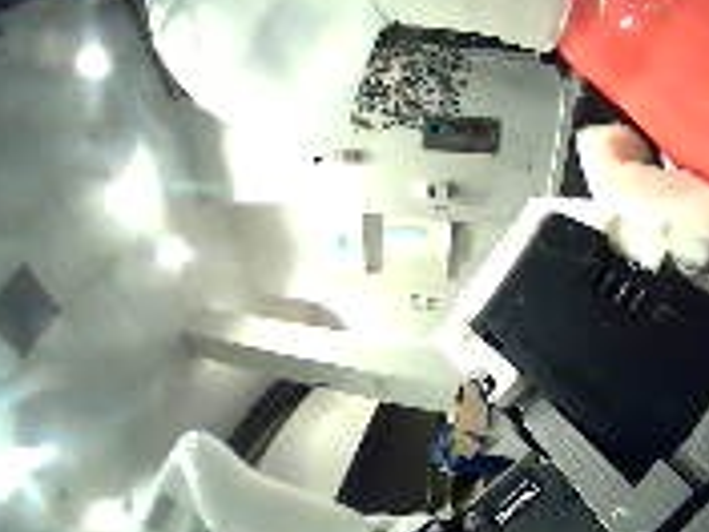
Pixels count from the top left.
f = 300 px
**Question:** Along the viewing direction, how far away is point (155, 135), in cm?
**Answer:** 288.1

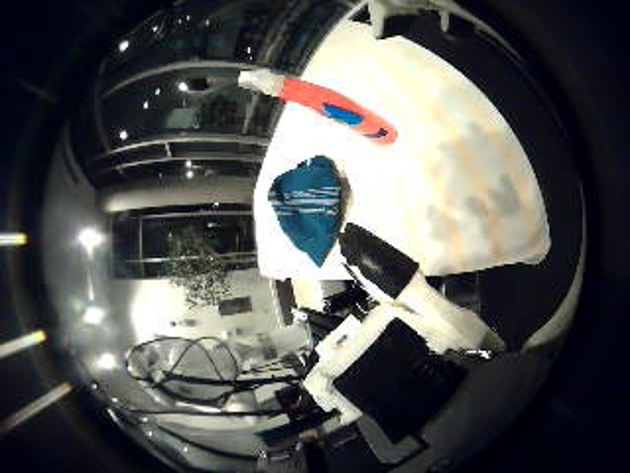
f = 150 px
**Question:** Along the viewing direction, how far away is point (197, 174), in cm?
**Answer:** 269.2

